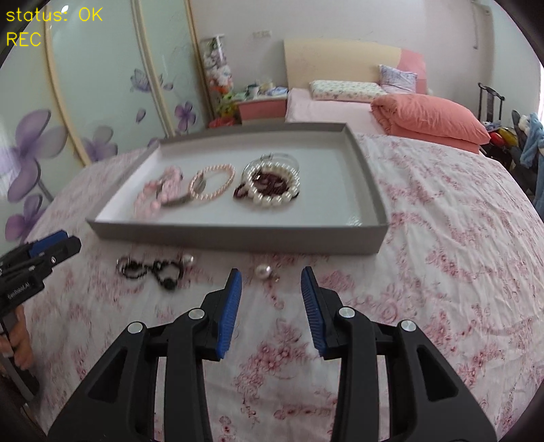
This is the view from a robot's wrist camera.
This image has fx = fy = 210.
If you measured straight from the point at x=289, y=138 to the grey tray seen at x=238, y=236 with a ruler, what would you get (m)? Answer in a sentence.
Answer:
The distance is about 0.204 m.
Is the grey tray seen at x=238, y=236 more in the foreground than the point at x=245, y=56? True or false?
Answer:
true
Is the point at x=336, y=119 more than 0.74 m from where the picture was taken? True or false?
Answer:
true
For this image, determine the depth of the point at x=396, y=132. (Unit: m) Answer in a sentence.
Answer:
It's 0.900 m away.
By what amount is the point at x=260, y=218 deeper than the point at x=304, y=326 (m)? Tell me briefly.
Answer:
0.074 m farther.
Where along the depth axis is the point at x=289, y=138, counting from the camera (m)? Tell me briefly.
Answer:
0.298 m, roughly.
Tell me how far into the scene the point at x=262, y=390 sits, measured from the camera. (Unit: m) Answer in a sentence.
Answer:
The point at x=262, y=390 sits about 0.097 m away.
